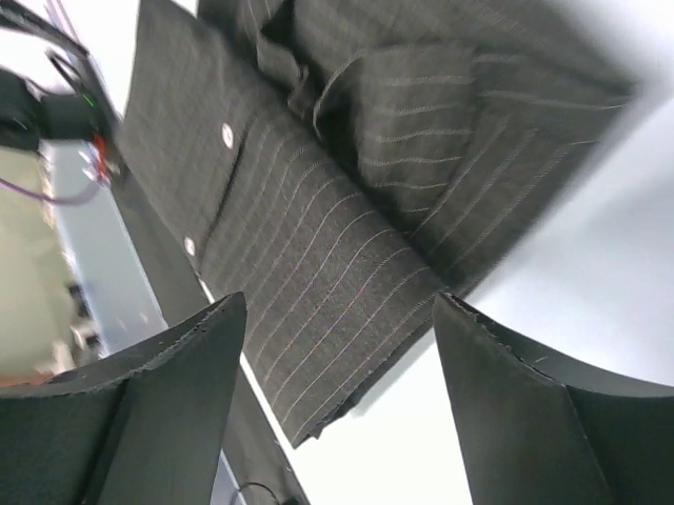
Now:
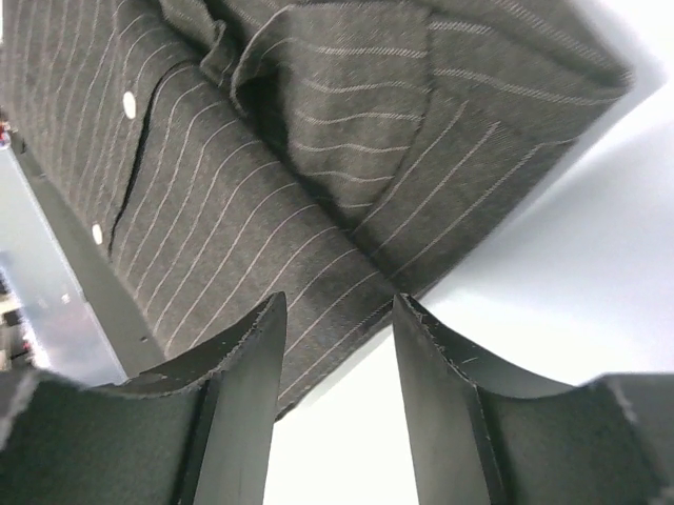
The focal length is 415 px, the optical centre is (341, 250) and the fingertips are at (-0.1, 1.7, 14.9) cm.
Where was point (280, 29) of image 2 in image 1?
[355, 71]
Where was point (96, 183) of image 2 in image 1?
[193, 203]
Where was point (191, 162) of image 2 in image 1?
[276, 179]
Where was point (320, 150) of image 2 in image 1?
[385, 164]
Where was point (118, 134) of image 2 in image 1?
[217, 160]
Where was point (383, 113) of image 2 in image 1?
[439, 129]
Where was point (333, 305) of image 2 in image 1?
[391, 294]
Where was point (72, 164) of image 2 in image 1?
[173, 189]
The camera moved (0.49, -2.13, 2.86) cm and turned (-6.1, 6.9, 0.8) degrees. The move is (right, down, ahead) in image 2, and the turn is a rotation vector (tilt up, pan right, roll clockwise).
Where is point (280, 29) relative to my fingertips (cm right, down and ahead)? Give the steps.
Same point in image 1: (355, 71)
Lens distortion: small
Without the rotation = (355, 71) rotated by (6.1, -6.9, -0.8) degrees = (301, 15)
Disparity in x = 301 - 280 = 21 px
Pixels from centre = 301 - 341 = -40 px
Depth = (focal length × move right - pixels from centre × move ahead) / disparity = (415 × 0.49 - (-40) × 2.86) / 21 = (203.35 - (-114.4)) / 21 = 317.75 / 21 = 15.1 cm
Right of the camera = (x - centre x) × depth / focal length = (280 - 341) × 15.1 / 415 = -2.2 cm
Down from the camera = (y - centre y) × depth / focal length = (29 - 250) × 15.1 / 415 = -8.0 cm
Offset = (right, down, depth) - fingertips = (-2.2, -8.0, 15.1) - (-0.1, 1.7, 14.9) = (-2.1, -9.7, 0.2) cm
Would closing now pinch that exact spot? no
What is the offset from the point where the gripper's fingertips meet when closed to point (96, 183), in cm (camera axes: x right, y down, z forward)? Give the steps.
Same point in image 1: (193, 203)
Lens distortion: small
Without the rotation = (193, 203) rotated by (6.1, -6.9, -0.8) degrees = (129, 156)
Disparity in x = 129 - 96 = 33 px
Pixels from centre = 129 - 341 = -212 px
Depth = (focal length × move right - pixels from centre × move ahead) / disparity = (415 × 0.49 - (-212) × 2.86) / 33 = (203.35 - (-606.32)) / 33 = 809.67 / 33 = 24.5 cm
Right of the camera = (x - centre x) × depth / focal length = (96 - 341) × 24.5 / 415 = -14.5 cm
Down from the camera = (y - centre y) × depth / focal length = (183 - 250) × 24.5 / 415 = -4.0 cm
Offset = (right, down, depth) - fingertips = (-14.5, -4.0, 24.5) - (-0.1, 1.7, 14.9) = (-14.4, -5.7, 9.6) cm
Would closing now pinch that exact spot? no
